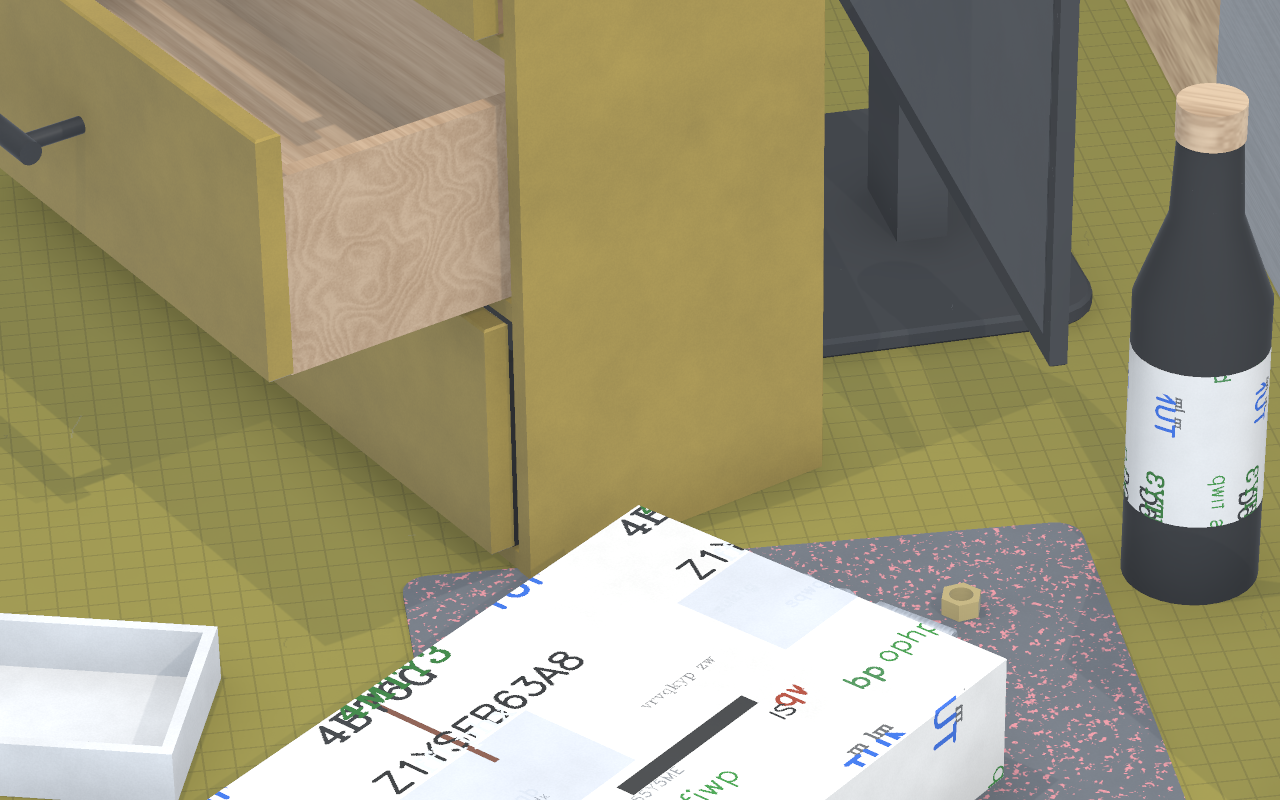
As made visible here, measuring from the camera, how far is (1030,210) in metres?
2.21

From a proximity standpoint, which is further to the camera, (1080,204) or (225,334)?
(1080,204)

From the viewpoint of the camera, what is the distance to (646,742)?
2.05 meters

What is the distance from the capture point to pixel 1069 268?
86.18 inches

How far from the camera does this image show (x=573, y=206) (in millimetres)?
2181

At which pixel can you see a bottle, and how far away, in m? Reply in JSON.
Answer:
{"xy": [1199, 372], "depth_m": 2.179}

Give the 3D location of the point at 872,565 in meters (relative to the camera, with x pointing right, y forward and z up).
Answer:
(0.102, 2.267, -0.072)

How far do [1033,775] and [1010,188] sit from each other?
0.876 ft

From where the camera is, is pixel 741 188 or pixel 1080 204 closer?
pixel 741 188

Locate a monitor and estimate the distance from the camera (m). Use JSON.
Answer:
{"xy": [993, 159], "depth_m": 2.258}

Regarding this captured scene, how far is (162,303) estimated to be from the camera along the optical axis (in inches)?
97.39

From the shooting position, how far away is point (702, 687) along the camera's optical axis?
2083mm

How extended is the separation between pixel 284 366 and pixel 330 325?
1.04 inches

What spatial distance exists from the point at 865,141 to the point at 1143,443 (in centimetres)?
41.1

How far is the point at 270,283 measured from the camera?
2.12 meters

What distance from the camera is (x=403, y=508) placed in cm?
231.5

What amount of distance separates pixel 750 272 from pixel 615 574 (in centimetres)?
17.5

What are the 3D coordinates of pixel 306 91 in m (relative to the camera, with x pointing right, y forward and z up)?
(-0.152, 2.359, 0.140)
